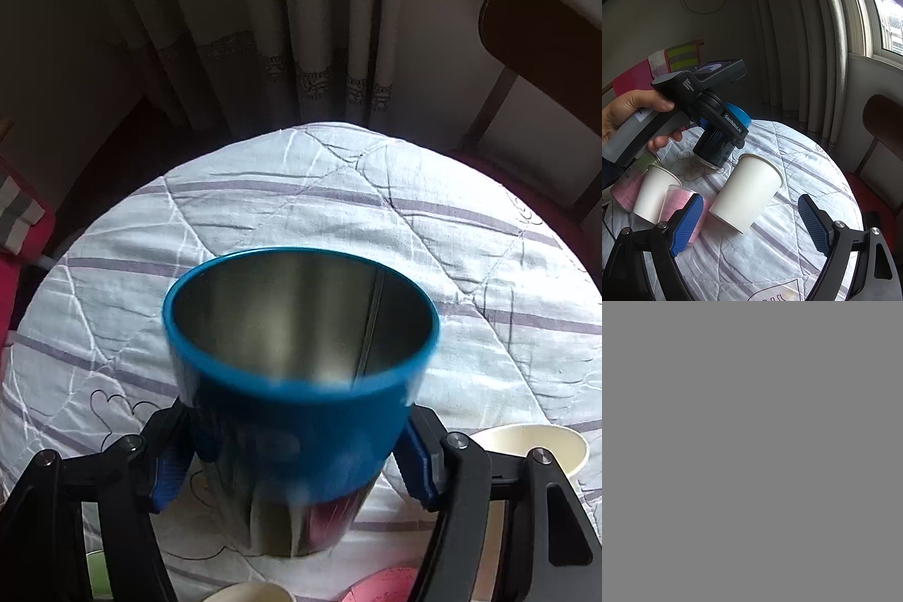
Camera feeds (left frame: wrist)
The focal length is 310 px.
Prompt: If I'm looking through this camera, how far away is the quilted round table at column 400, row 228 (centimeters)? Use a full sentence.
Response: The quilted round table at column 400, row 228 appears at a camera distance of 17.5 centimeters.

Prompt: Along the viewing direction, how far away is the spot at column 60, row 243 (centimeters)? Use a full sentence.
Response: The distance between the lens and the spot at column 60, row 243 is 78.2 centimeters.

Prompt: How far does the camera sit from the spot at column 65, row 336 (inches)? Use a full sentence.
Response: In camera coordinates, the spot at column 65, row 336 has a depth of 6.9 inches.

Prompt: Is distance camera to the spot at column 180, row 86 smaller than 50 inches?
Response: yes

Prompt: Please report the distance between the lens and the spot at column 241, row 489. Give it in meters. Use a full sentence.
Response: In camera coordinates, the spot at column 241, row 489 has a depth of 0.080 meters.

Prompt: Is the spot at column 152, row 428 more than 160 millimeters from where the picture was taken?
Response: no

